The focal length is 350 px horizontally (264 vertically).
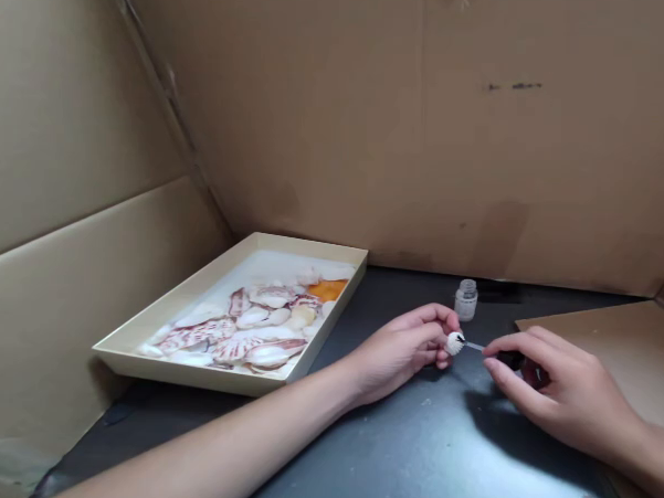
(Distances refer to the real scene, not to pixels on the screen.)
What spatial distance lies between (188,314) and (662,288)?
0.541 meters

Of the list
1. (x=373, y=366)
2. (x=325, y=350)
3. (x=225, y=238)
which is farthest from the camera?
(x=225, y=238)

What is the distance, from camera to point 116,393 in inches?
14.39

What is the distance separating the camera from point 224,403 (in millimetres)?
357

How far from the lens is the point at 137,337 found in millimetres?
384

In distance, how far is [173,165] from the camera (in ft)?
1.416

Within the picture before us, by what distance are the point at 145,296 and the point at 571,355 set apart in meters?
0.383

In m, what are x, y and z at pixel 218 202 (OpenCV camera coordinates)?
(-0.141, -0.081, 0.522)

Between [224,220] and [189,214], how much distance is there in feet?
0.238

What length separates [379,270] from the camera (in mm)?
508

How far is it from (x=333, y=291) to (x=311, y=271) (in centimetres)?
6.6

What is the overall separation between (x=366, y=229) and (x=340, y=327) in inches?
6.28

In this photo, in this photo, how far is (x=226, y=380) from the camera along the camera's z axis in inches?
12.44

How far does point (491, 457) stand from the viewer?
23.7cm

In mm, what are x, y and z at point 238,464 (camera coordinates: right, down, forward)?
(-55, 178, 236)

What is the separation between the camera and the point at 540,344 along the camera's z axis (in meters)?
0.227

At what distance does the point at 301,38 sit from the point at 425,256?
329 mm

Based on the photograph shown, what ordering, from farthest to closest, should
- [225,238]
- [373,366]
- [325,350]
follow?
1. [225,238]
2. [325,350]
3. [373,366]

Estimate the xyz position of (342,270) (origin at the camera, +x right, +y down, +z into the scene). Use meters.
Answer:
(0.018, 0.040, 0.498)

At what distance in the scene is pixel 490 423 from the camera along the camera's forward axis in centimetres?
25.8

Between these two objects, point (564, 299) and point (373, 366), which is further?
point (564, 299)

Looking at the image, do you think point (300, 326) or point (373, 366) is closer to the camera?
point (373, 366)
